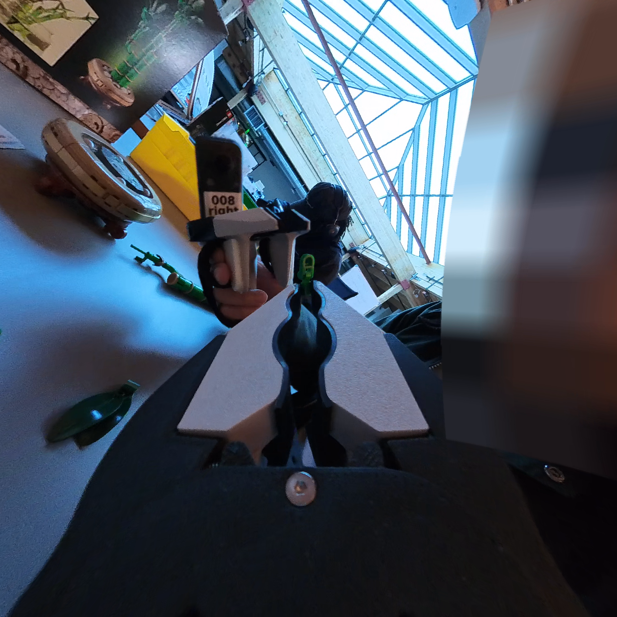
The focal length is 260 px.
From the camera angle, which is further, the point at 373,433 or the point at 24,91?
the point at 24,91

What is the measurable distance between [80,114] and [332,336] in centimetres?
53.1

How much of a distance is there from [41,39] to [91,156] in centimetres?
24.1

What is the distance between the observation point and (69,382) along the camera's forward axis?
144mm

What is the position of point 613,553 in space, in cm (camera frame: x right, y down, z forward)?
(19.6, 15.7, 16.6)

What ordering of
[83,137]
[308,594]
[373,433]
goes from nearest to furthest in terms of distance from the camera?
[308,594], [373,433], [83,137]

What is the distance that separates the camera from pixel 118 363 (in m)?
0.18

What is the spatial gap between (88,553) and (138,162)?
612 mm

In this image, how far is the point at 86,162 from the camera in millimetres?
214

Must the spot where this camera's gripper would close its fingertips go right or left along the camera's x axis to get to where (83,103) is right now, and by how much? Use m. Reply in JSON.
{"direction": "left", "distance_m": 0.322}

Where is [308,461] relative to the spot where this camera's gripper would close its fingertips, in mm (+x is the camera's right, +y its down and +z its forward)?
(1, 202, 164)

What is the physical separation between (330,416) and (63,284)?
0.21 meters

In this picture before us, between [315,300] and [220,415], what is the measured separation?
7.3 cm

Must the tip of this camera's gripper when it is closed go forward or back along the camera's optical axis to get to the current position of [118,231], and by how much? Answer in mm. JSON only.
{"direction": "forward", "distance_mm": 111}

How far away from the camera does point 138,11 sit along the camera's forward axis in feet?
1.09

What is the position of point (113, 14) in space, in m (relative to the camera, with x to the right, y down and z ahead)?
(-0.241, -0.363, 0.320)

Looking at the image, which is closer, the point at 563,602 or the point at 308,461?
the point at 563,602

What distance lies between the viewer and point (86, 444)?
13.1cm

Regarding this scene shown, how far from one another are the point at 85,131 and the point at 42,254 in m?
0.14

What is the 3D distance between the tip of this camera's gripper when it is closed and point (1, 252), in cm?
18.8

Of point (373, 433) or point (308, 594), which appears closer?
point (308, 594)

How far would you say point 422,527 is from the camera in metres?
0.04

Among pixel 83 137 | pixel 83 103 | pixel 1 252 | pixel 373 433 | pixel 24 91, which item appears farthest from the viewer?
pixel 83 103

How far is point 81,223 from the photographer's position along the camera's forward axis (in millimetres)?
239

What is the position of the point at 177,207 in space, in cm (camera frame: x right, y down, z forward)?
(-26.9, -20.8, 53.3)

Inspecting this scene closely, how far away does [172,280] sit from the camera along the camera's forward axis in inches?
11.81

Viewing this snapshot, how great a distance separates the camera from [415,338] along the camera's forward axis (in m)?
0.38
